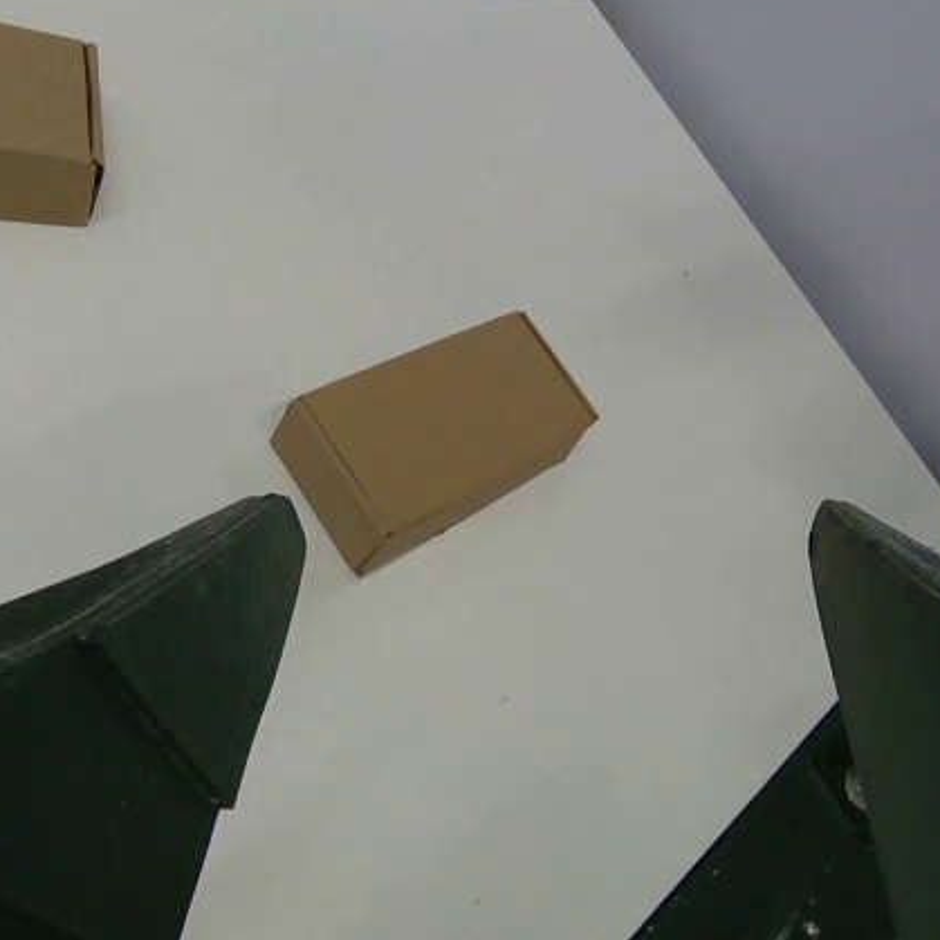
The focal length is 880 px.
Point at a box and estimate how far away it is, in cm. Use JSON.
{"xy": [422, 438], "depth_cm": 50.1}
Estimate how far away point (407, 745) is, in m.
0.466
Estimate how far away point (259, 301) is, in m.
0.548
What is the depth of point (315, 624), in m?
0.471
